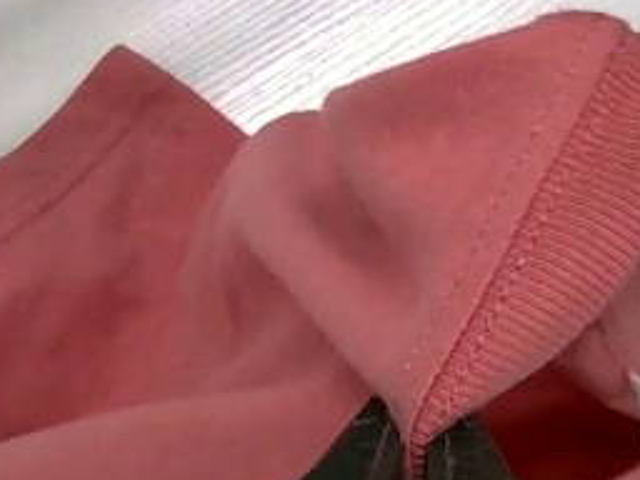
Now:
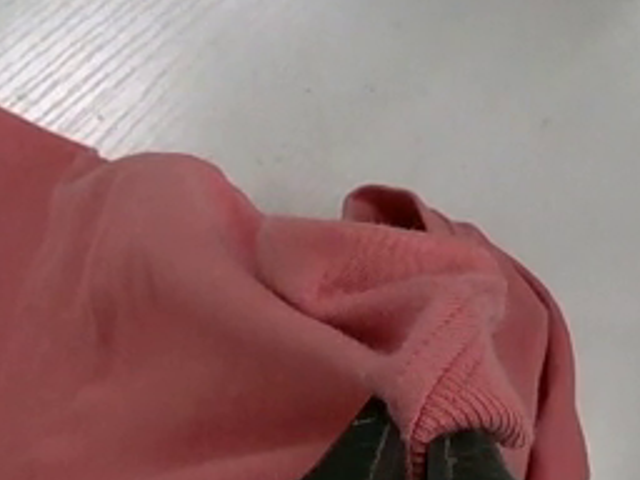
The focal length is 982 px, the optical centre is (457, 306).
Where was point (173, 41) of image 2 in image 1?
hidden
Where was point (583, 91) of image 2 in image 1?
out of view
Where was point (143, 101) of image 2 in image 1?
hidden
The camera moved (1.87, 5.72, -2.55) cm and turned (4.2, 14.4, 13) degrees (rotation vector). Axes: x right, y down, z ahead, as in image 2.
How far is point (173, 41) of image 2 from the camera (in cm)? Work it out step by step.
Match in image 1: hidden, so can't triangulate
Estimated depth ≈ 37.8 cm
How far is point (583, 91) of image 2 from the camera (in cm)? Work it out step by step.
Match in image 1: out of view, so can't triangulate
Estimated depth ≈ 44.1 cm
